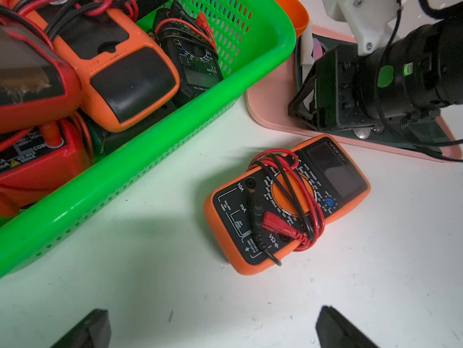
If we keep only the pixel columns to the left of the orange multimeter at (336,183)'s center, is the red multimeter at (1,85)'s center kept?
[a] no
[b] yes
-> b
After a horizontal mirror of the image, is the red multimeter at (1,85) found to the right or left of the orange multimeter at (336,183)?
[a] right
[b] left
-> a
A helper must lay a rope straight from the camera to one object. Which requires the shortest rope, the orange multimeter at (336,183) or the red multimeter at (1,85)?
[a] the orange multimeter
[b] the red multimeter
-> b
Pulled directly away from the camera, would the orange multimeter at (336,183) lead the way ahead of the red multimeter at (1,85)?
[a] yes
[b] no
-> a
